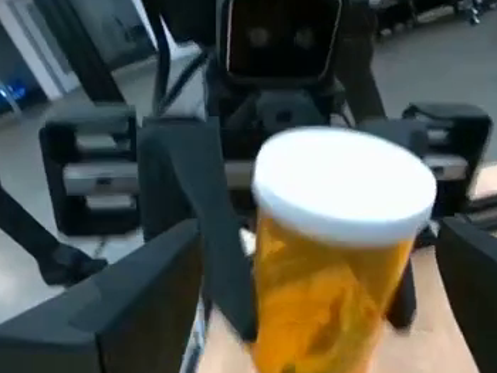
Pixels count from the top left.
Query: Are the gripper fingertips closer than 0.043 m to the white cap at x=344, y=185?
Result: Yes.
